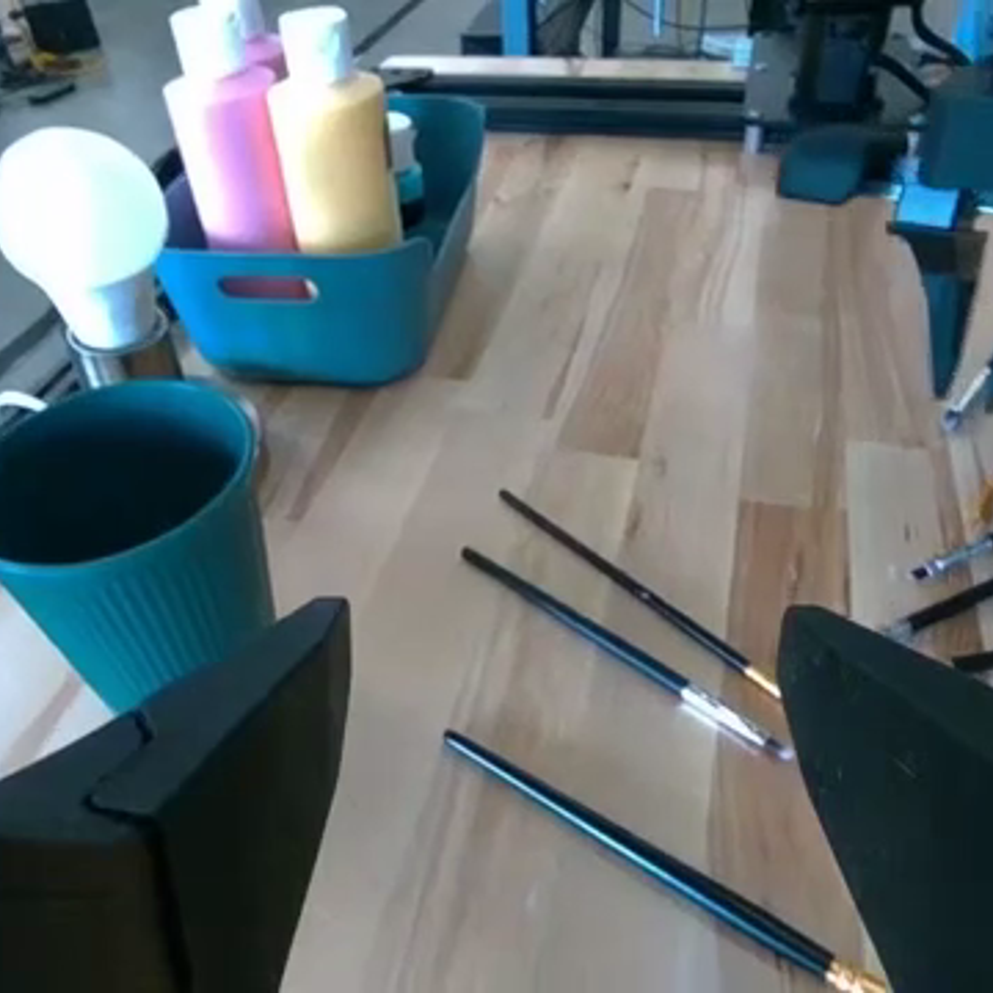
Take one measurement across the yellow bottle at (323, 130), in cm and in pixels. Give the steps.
Physical size ≈ 4.6 cm
Endpoints: (278, 136), (384, 124)
Size in the image = √((384 − 278)² + (136 − 124)²) = 107 px
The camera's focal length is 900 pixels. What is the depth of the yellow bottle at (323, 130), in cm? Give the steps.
Depth = focal length × physical size ÷ size in the image = 900 × 4.6 ÷ 107 = 38.7 cm
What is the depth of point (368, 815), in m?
0.277
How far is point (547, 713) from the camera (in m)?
0.301
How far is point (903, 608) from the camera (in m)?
0.325
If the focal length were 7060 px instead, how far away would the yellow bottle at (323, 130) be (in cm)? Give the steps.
Depth = focal length × physical size ÷ size in the image = 7060 × 4.6 ÷ 107 = 303.5 cm
